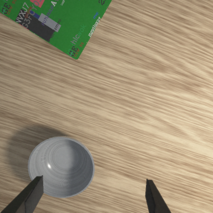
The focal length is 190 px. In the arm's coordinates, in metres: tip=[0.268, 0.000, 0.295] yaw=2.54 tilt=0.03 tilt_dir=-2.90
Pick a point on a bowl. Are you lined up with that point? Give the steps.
Bowl: at (62, 166)
Going straight down, the gripper lands at: (104, 106)
Gap right in the image: about -0.088 m
Gap up in the image: about -0.135 m
Image right, in the arm's axes = (cos(yaw), sin(yaw)) = (cos(2.54), sin(2.54)) = (-0.824, 0.566)
Image up, in the arm's axes = (-sin(yaw), cos(yaw)) = (-0.566, -0.824)
Move = gap right * image right + gap up * image up = -0.088 * (-0.824, 0.566) + (-0.135) * (-0.566, -0.824) = (0.149, 0.061) m
New position = tip + move = (0.268, 0.000) + (0.149, 0.061) = (0.417, 0.061) m
Length of the move = sqrt(0.149^2 + 0.061^2) = 0.161 m
Lined up (within 0.02 m)? 0.161 >= 0.02, so no
